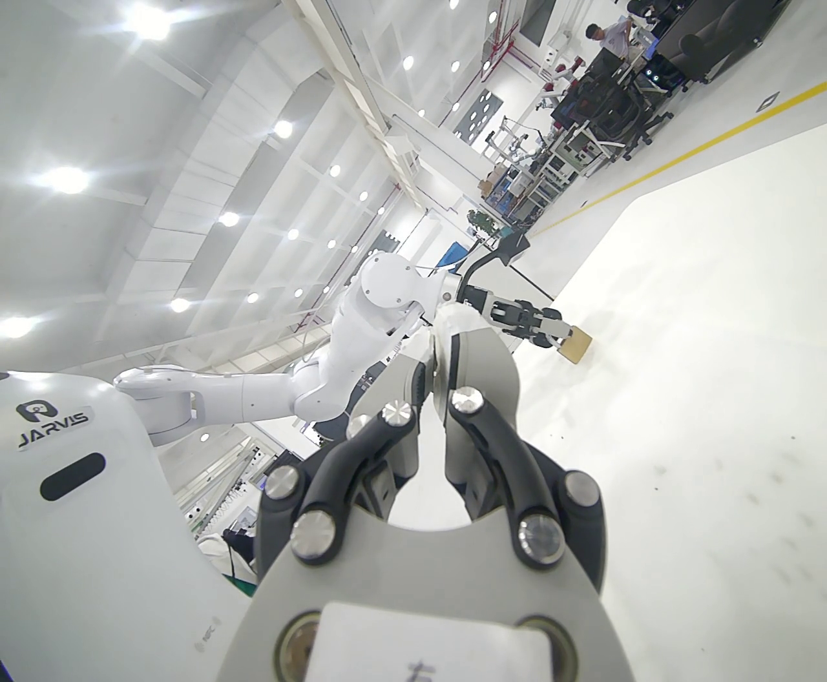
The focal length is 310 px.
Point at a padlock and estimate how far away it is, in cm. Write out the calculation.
Position in the image: (577, 346)
Edges: (566, 359), (583, 332)
Size in the image = sqrt((583 - 566)**2 + (359 - 332)**2) = 32 px
Physical size ~ 4.4 cm
Distance from the camera = focal length * physical size / size in the image = 310 * 4.4 / 32 = 42.6 cm
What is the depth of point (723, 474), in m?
0.174
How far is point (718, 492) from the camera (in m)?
0.170
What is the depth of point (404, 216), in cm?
699.4
